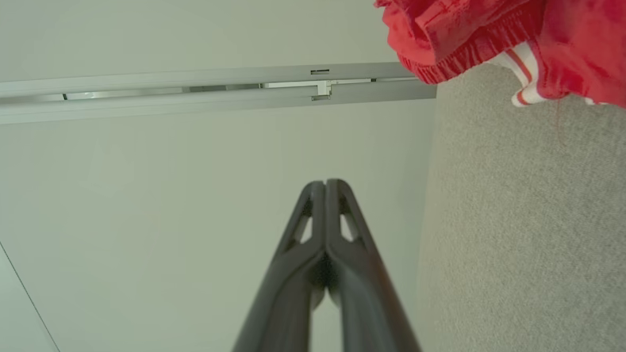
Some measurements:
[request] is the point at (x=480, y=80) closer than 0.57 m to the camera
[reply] yes
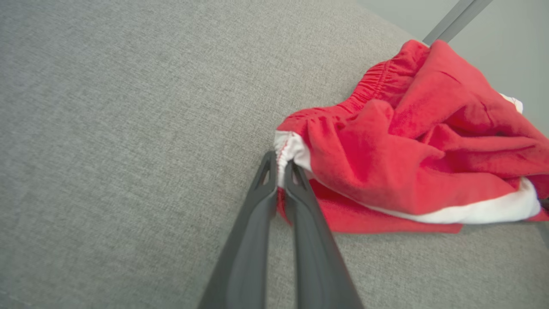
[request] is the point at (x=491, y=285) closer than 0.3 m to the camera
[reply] yes
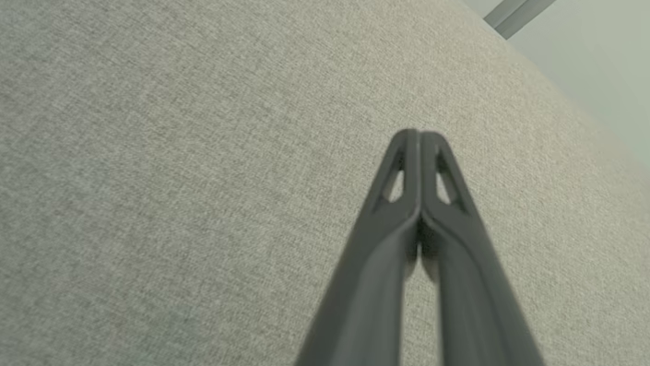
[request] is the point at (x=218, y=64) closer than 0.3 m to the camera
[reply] yes
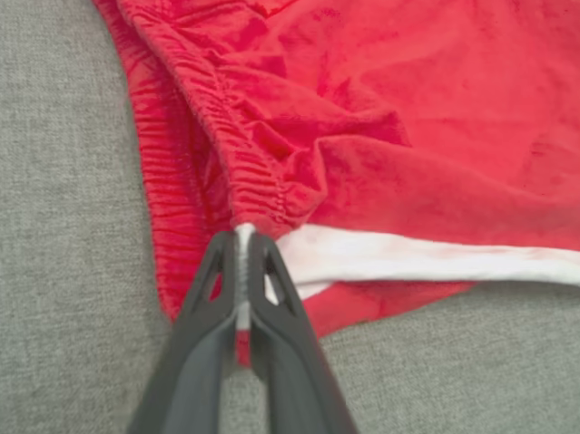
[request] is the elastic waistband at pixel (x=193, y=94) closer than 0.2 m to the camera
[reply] yes
